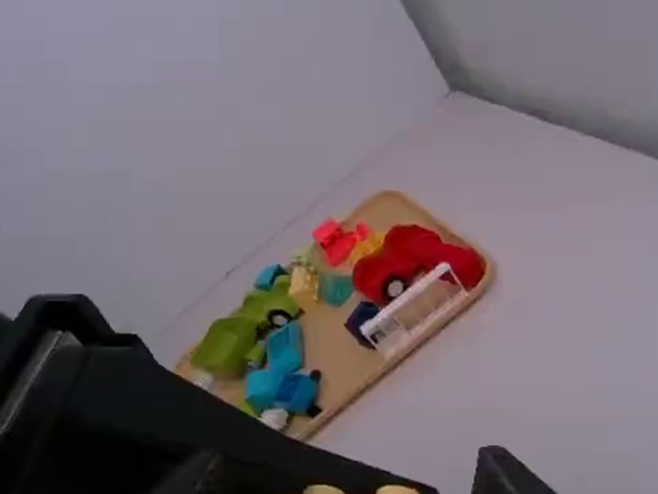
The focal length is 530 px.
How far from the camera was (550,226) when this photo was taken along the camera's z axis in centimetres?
48.0

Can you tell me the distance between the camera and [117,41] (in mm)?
671

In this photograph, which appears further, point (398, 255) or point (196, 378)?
point (196, 378)

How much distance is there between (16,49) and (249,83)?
272mm

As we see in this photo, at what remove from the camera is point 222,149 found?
754mm

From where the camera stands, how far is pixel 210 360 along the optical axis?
1.936ft

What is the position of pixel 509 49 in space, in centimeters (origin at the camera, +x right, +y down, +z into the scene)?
(20.8, -22.6, 61.5)

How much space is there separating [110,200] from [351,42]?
1.292 feet

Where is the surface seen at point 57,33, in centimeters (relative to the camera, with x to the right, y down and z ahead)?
(-31.9, -25.1, 65.2)

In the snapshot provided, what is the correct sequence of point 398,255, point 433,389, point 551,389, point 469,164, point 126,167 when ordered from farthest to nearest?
1. point 126,167
2. point 469,164
3. point 398,255
4. point 433,389
5. point 551,389

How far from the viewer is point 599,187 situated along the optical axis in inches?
18.83

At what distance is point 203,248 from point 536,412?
56.6 centimetres

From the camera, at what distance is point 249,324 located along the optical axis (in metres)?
0.61

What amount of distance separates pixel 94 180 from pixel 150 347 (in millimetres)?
259

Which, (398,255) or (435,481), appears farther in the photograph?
(398,255)

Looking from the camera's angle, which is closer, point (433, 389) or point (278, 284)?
point (433, 389)

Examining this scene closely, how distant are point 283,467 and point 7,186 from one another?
733mm

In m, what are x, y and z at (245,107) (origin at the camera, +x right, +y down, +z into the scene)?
(-0.112, -0.188, 0.740)

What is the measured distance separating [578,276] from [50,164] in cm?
64.2

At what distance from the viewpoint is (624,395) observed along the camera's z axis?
0.33m

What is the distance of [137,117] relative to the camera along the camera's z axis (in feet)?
2.33

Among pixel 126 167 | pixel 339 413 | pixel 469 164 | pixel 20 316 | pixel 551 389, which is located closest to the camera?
pixel 20 316

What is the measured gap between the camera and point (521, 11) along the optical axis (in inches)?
21.35
